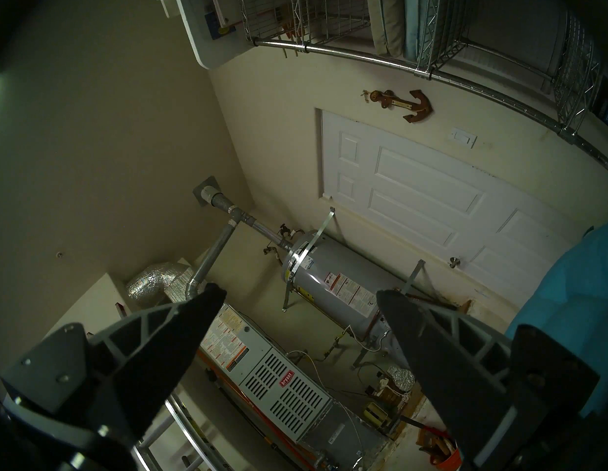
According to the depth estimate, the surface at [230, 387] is 1.90 m from the camera.
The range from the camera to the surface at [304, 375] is 1.46 m.
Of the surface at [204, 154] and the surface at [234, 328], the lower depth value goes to the surface at [234, 328].
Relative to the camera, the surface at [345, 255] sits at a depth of 2.14 m.
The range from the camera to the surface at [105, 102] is 1.35 m.
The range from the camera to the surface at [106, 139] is 1.48 m.
